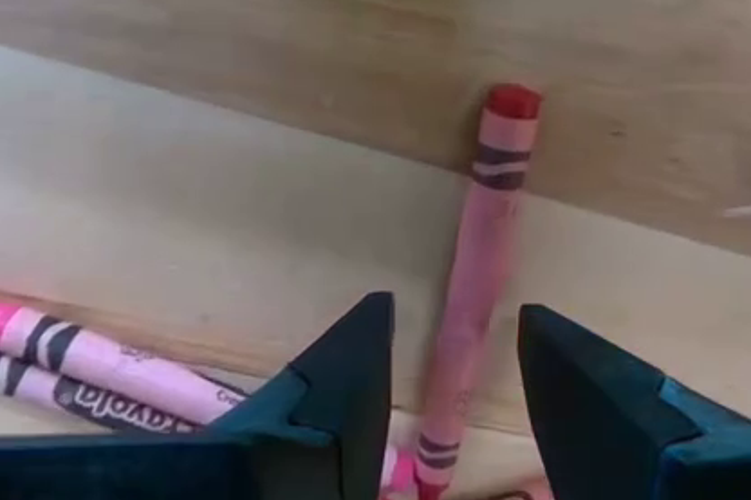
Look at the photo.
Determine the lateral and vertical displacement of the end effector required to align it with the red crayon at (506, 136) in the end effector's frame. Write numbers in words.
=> Right by zero centimetres; up by four centimetres.
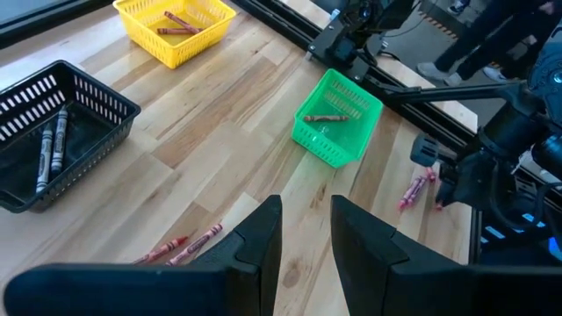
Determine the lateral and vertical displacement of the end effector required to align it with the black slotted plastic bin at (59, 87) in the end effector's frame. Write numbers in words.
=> Left by twenty-eight centimetres; up by two centimetres.
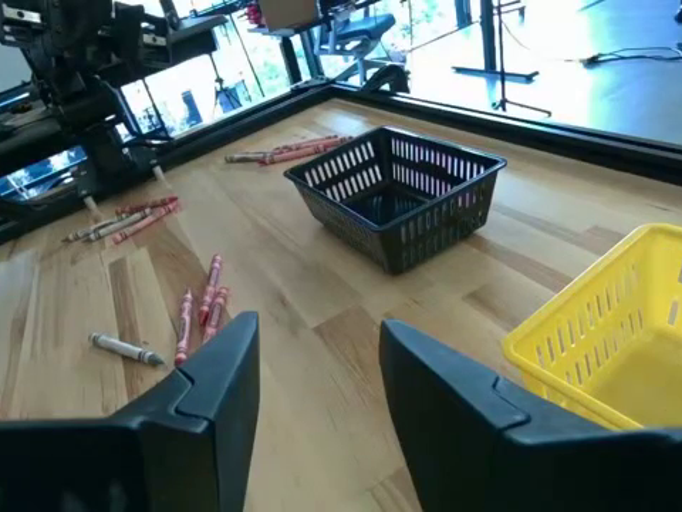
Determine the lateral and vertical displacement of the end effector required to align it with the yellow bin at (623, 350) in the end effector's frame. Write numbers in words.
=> Right by sixteen centimetres; down by seven centimetres.
